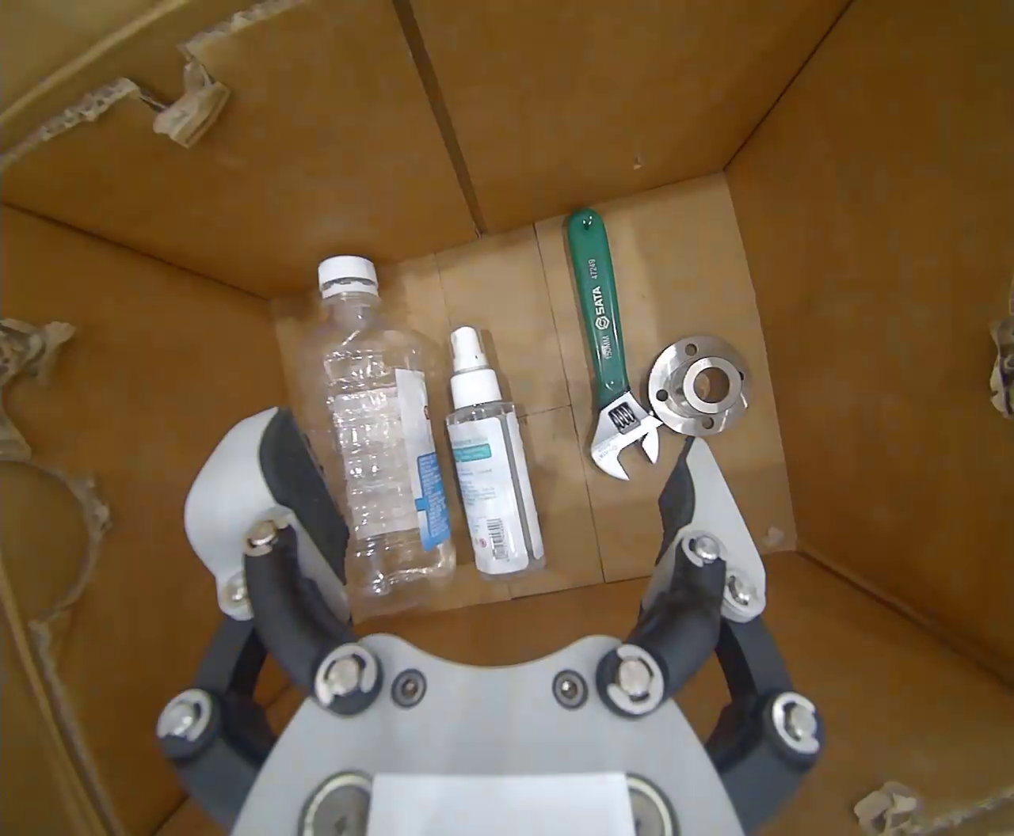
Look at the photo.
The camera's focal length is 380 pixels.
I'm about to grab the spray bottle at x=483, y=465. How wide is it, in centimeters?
3.7 centimeters.
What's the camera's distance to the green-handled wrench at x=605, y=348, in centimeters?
21.4 centimeters.
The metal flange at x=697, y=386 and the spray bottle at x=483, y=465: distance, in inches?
5.2 inches.
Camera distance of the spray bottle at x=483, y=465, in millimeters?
196 millimeters.
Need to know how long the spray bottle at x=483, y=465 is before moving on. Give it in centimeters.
13.5 centimeters.
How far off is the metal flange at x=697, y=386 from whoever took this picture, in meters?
0.217 meters.
